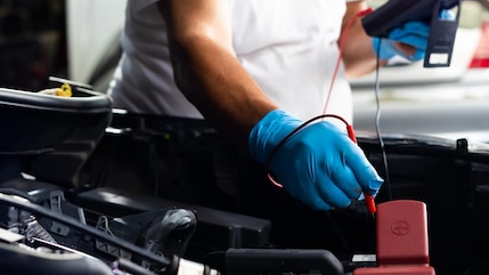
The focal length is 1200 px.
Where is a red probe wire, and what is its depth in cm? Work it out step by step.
Pixel: (326, 115)
Endpoints: (280, 186), (358, 13)
Size in pixels = sqrt((358 - 280)**2 + (186 - 13)**2) = 190 px
Physical size ~ 28.1 cm
Distance = focal length * physical size / size in pixels = 1200 * 28.1 / 190 = 177.5 cm
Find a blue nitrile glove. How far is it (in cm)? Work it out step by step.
Pixel: (314, 161)
Endpoints: (252, 128), (375, 194)
Size in pixels = sqrt((375 - 252)**2 + (194 - 128)**2) = 140 px
Physical size ~ 21.0 cm
Distance = focal length * physical size / size in pixels = 1200 * 21.0 / 140 = 180.0 cm
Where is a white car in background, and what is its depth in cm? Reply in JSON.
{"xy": [398, 87], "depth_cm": 418.9}
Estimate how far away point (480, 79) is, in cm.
432.8
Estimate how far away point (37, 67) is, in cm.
605.0
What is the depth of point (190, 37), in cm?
214.6
